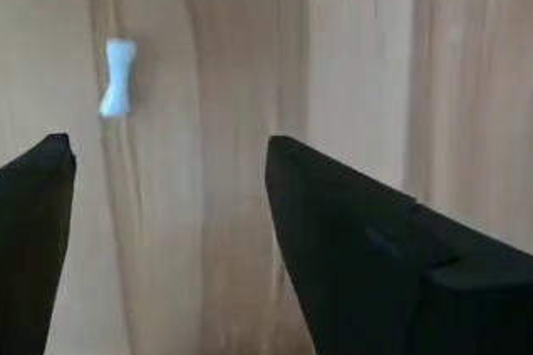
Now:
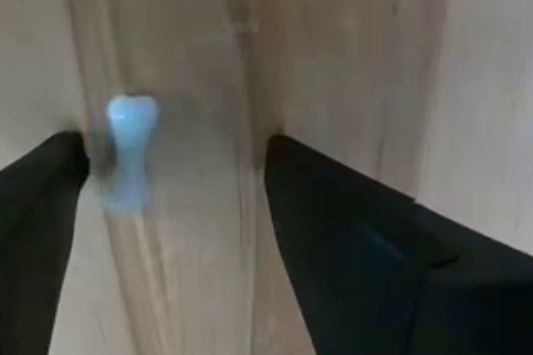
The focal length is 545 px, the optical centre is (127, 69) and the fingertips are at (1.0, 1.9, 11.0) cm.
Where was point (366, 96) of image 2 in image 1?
[267, 50]
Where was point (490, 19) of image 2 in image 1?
[335, 6]
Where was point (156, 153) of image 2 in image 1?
[134, 77]
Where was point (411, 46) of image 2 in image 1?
[291, 19]
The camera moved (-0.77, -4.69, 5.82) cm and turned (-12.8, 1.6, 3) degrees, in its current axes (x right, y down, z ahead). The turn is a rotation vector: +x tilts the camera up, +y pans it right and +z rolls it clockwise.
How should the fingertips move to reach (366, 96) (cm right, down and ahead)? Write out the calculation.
Match in image 1: (267, 50)
Lens distortion: small
With the camera's turn undone = (267, 50) rotated by (12.8, -1.6, -3) degrees = (251, -82)
Shift in y = -82 − 96 = -178 px
Pixels from centre = -82 − 69 = -151 px
Depth = (focal length × move down − pixels from centre × move ahead) ÷ shift = (545 × (-4.69) − (-151) × 5.82) ÷ (-178) = (-2556.05 − (-878.82)) ÷ (-178) = -1677.23 ÷ (-178) = 9.4 cm
Right of the camera = (x − centre x) × depth ÷ focal length = (366 − 127) × 9.4 ÷ 545 = 4.1 cm
Down from the camera = (y − centre y) × depth ÷ focal length = (96 − 69) × 9.4 ÷ 545 = 0.5 cm
Offset = (right, down, depth) − fingertips = (4.1, 0.5, 9.4) − (1.0, 1.9, 11.0) = (3.1, -1.4, -1.6) cm
Between the fingers? no
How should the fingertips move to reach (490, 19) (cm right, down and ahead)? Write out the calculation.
Match in image 1: (335, 6)
Lens distortion: small
With the camera's turn undone = (335, 6) rotated by (12.8, -1.6, -3) degrees = (322, -133)
Shift in x = 322 − 490 = -168 px
Pixels from centre = 322 − 127 = 195 px
Depth = (focal length × move right − pixels from centre × move ahead) ÷ shift = (545 × (-0.77) − 195 × 5.82) ÷ (-168) = (-419.65 − 1134.9) ÷ (-168) = -1554.55 ÷ (-168) = 9.3 cm
Right of the camera = (x − centre x) × depth ÷ focal length = (490 − 127) × 9.3 ÷ 545 = 6.2 cm
Down from the camera = (y − centre y) × depth ÷ focal length = (19 − 69) × 9.3 ÷ 545 = -0.9 cm
Offset = (right, down, depth) − fingertips = (6.2, -0.9, 9.3) − (1.0, 1.9, 11.0) = (5.2, -2.8, -1.7) cm
Between the fingers? no
